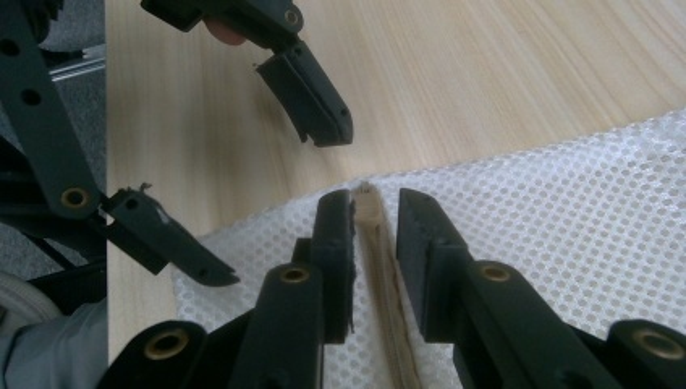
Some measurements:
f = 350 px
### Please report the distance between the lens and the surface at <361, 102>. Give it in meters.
0.164

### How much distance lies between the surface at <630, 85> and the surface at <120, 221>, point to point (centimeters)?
20.1

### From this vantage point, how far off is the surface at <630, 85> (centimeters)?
15.3

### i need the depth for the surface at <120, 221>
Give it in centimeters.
8.9

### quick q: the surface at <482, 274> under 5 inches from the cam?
Yes

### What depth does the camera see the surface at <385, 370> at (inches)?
4.6

